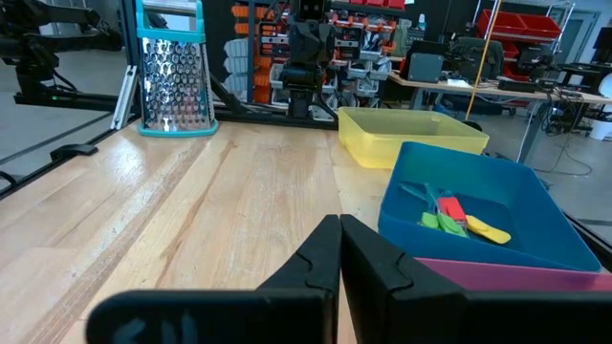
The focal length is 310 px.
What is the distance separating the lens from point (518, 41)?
3037 millimetres

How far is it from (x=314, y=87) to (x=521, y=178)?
0.442 m

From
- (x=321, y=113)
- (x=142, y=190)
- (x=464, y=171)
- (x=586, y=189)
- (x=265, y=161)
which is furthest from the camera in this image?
(x=586, y=189)

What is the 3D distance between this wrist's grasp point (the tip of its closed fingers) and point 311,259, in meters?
0.040

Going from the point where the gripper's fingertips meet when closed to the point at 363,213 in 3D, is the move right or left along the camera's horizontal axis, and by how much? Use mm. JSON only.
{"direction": "right", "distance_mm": 68}

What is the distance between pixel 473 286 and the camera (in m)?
0.265

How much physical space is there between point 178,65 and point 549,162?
143.14 inches

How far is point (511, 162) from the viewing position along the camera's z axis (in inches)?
17.80

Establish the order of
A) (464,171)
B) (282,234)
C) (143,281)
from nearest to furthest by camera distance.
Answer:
(143,281) < (282,234) < (464,171)

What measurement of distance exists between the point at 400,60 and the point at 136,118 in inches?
85.44

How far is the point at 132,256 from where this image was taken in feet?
1.043

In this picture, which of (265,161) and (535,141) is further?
(535,141)

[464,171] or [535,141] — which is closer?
[464,171]

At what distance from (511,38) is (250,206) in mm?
3614

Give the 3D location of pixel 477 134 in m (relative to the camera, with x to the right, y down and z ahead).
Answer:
(0.340, -0.080, 0.618)

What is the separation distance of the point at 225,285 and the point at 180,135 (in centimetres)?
41.7

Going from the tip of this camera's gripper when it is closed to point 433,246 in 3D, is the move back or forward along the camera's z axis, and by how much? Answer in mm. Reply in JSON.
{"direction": "forward", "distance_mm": 178}

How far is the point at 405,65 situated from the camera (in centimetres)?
226.9

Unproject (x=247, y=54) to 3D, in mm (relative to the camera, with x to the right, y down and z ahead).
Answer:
(-558, -1089, 2816)

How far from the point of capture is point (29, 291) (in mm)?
271

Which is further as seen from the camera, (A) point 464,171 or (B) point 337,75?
(B) point 337,75

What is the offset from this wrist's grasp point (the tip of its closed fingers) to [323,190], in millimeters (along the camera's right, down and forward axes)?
(14, 7, 376)

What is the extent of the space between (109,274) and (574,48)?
518.0 cm

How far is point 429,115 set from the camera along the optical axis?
0.745 metres

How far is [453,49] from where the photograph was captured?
2.482 metres

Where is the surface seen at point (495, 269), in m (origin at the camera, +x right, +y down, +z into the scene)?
(0.157, 0.080, 0.257)

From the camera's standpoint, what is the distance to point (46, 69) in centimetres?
69.2
